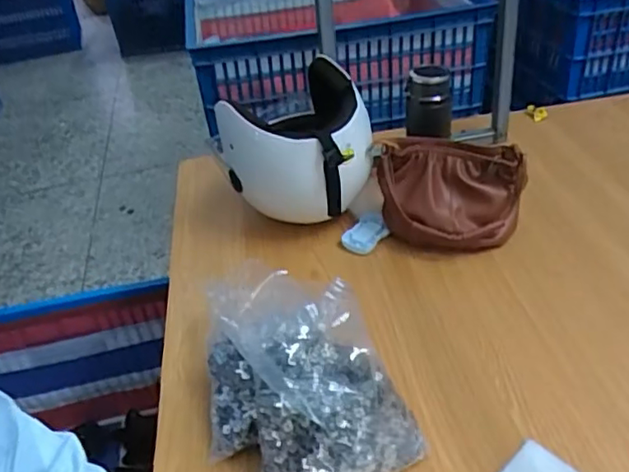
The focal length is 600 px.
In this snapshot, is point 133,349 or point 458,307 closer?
point 458,307

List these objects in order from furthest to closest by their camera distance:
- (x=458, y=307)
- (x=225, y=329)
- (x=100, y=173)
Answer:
(x=100, y=173), (x=458, y=307), (x=225, y=329)

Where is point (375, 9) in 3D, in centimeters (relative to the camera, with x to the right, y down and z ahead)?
(19.5, -72.9, 190.5)

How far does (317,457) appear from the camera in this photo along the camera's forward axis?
0.57m

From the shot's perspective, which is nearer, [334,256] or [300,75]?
[334,256]

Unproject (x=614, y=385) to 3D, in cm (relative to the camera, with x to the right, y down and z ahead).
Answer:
(35.3, 17.5, 70.3)

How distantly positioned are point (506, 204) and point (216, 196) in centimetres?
48.8

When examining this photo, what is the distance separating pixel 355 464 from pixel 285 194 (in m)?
0.47

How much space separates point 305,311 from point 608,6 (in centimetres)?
134.4

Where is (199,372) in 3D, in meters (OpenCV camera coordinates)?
(-0.149, 0.177, 0.778)

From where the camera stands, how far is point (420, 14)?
1556mm

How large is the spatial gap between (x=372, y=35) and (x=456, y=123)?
470mm

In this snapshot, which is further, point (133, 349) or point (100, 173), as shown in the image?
point (100, 173)

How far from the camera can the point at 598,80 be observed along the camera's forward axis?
5.449 ft

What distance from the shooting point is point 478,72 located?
1618mm

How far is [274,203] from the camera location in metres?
0.96

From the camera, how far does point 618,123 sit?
1.14 meters

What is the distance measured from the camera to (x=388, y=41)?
58.16 inches

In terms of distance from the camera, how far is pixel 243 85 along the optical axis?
1532 mm

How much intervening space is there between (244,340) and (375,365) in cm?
15.6

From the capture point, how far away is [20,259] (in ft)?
6.94

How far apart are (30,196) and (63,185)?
0.14m

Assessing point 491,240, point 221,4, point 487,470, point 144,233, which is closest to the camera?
point 487,470
